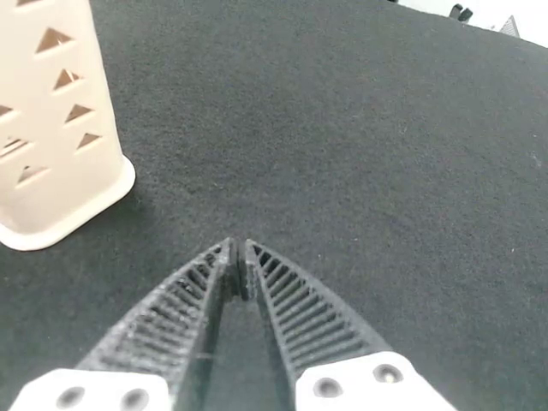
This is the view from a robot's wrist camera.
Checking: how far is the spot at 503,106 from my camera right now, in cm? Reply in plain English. The camera sees the spot at 503,106 at a depth of 28.9 centimeters.
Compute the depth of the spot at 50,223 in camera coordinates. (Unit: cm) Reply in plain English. The range from the camera to the spot at 50,223 is 18.1 centimeters.
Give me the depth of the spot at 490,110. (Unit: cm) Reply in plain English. In this image, the depth of the spot at 490,110 is roughly 28.4 centimeters.
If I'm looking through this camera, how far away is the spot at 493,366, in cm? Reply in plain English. The depth at the spot at 493,366 is 17.8 centimeters.
